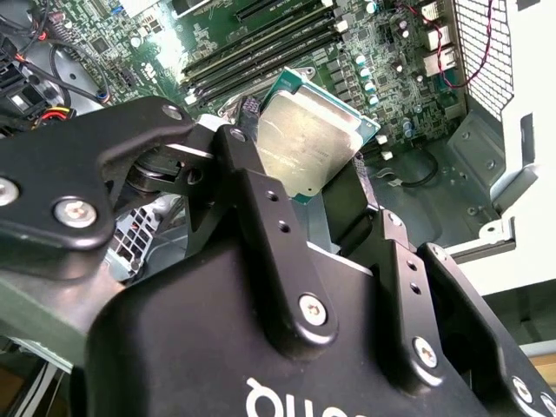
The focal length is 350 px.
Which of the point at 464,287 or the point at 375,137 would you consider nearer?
the point at 464,287

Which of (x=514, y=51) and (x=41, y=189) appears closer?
(x=41, y=189)

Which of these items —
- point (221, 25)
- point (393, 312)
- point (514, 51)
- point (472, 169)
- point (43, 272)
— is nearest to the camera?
point (43, 272)

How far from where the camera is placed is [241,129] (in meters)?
0.119

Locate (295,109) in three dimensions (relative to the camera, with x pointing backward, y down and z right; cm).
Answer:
(-13.4, -3.8, 0.8)

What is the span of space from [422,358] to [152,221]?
0.412 meters

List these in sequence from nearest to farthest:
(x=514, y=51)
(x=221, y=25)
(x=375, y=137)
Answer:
1. (x=514, y=51)
2. (x=221, y=25)
3. (x=375, y=137)

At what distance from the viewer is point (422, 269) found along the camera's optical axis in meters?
0.102

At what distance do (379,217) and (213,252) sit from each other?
0.238 ft

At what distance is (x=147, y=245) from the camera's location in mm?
415

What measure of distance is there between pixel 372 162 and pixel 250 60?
0.163 metres

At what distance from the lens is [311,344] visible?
2.42 inches

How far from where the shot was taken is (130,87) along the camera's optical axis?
12.95 inches

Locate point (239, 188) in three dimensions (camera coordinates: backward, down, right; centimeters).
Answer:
(-9.1, -0.5, -1.0)

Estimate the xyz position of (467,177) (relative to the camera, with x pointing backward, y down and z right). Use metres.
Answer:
(-0.270, -0.023, 0.151)

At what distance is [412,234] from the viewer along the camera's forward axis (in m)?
0.277

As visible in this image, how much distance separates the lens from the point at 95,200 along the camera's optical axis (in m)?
0.065

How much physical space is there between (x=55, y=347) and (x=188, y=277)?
27 mm

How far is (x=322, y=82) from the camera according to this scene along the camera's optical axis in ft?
1.049

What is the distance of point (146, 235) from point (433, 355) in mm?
395

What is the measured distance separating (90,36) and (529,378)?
1.212 feet

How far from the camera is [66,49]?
321 millimetres

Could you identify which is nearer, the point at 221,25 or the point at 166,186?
the point at 166,186
